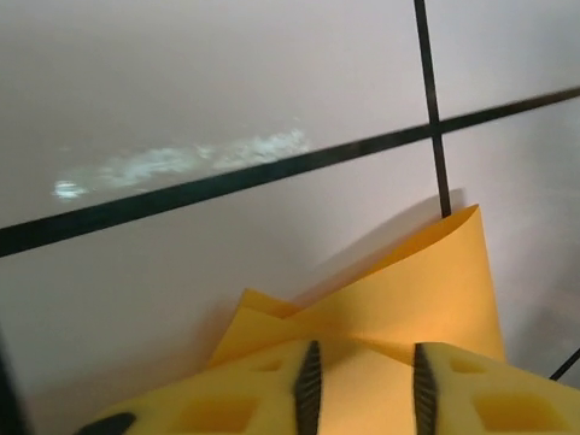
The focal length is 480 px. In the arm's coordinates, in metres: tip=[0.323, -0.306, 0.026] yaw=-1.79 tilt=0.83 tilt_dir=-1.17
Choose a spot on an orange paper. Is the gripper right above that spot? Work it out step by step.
Orange paper: at (423, 283)
Spot straight below the gripper: (341, 351)
Offset right in the image ≈ 0.025 m
Offset up in the image ≈ 0.011 m
Image right, in the arm's axes = (cos(yaw), sin(yaw)) = (cos(-1.79), sin(-1.79)) = (-0.217, -0.976)
Image up, in the arm's axes = (-sin(yaw), cos(yaw)) = (0.976, -0.217)
Move = offset right × image right + offset up × image up = 0.025 × (-0.217, -0.976) + 0.011 × (0.976, -0.217) = (0.005, -0.027) m
Goal = tip + move = (0.323, -0.306) + (0.005, -0.027) = (0.328, -0.333) m
Length of the move = √(0.005² + (-0.027)²) = 0.027 m
Lined up (within 0.02 m)? 0.027 ≥ 0.02, so no
